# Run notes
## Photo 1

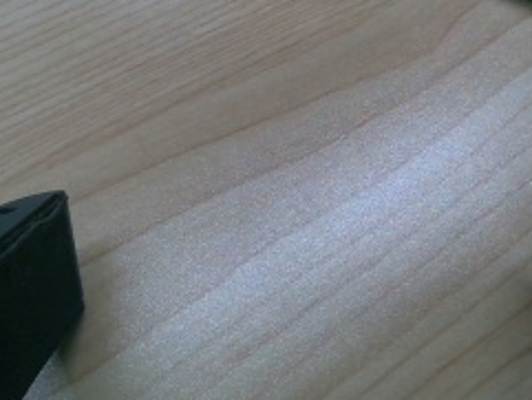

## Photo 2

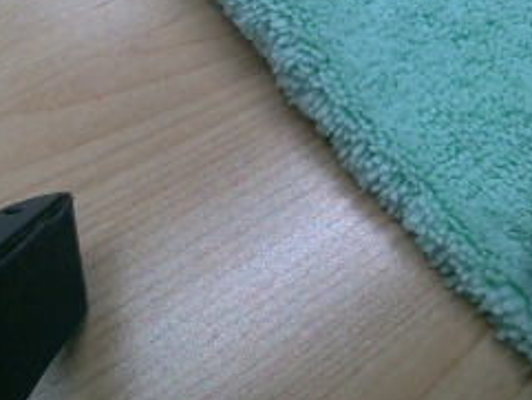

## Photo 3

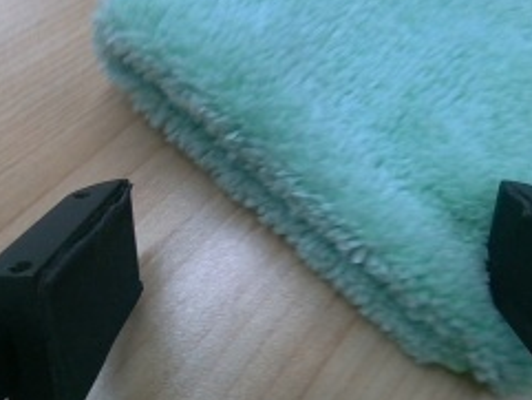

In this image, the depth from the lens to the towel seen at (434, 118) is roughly 4 inches.
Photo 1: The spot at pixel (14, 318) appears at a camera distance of 3 inches.
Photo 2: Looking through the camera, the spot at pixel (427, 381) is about 3 inches away.
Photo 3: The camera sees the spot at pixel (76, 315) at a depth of 3 inches.
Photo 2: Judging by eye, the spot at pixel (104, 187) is 4 inches from the camera.
